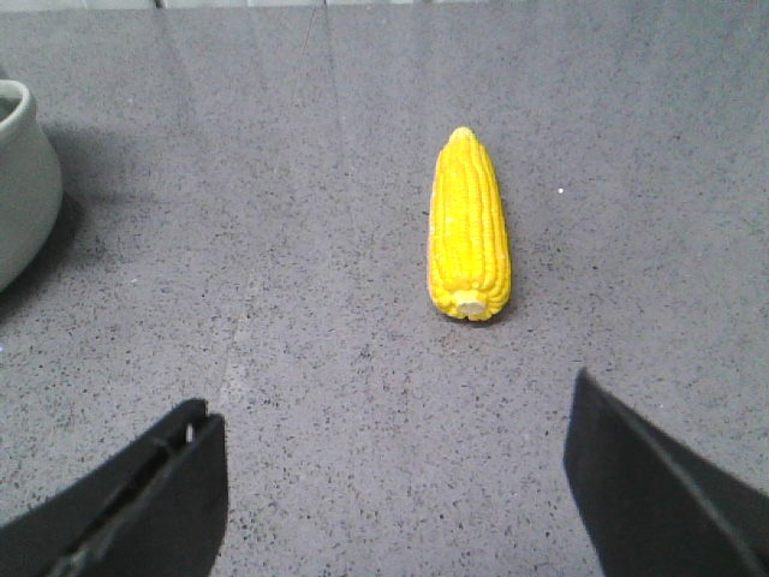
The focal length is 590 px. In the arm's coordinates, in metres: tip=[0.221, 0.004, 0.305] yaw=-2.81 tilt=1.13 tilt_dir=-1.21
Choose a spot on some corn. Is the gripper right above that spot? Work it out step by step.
Corn: pixel (469, 253)
Where the gripper would land: below the picture
Gap right in the picture ≈ 0.039 m
Gap up in the picture ≈ 0.199 m
Picture right, in the arm's axes = (cos(yaw), sin(yaw)) = (cos(-2.81), sin(-2.81)) = (-0.946, -0.326)
Picture up, in the arm's axes = (-sin(yaw), cos(yaw)) = (0.326, -0.946)
Move = gap right · picture right + gap up · picture up = 0.039 · (-0.946, -0.326) + 0.199 · (0.326, -0.946) = (0.028, -0.201) m
Target = tip + move = (0.221, 0.004) + (0.028, -0.201) = (0.249, -0.197) m
Length of the move = √(0.028² + (-0.201)²) = 0.203 m
Lined up (within 0.02 m)? 0.203 ≥ 0.02, so no
